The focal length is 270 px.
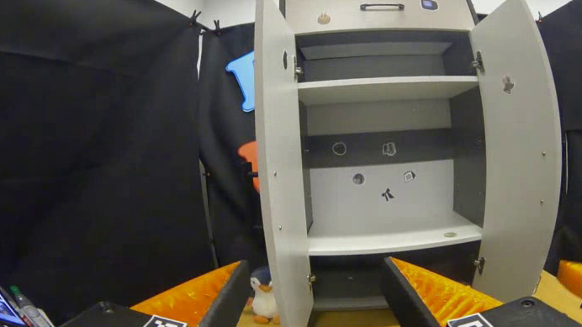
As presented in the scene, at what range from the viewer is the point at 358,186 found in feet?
3.07

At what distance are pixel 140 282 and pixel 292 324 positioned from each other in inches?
33.20

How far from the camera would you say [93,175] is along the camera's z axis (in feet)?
2.72

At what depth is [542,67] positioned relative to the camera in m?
0.28

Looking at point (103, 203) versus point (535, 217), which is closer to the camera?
point (535, 217)

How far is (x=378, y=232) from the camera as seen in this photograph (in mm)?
786

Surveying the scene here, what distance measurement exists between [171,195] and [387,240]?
978mm

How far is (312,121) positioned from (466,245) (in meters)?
0.71

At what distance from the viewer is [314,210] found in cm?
97.4

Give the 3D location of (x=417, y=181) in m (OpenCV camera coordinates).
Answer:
(0.454, 0.082, 0.894)

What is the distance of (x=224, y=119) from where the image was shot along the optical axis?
143.1 centimetres

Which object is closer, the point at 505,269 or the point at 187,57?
the point at 505,269

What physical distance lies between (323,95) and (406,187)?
48.1 centimetres

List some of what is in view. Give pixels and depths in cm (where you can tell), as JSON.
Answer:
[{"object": "small penguin toy", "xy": [264, 297]}, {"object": "white shoe cabinet", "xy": [388, 234], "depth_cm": 74.5}]

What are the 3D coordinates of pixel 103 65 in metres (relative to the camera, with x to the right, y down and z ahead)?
(-0.787, -0.425, 0.831)

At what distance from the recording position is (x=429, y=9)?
572 mm

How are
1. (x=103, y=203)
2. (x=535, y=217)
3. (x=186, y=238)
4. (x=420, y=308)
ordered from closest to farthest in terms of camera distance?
(x=420, y=308) < (x=535, y=217) < (x=103, y=203) < (x=186, y=238)

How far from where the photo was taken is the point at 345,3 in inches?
24.39
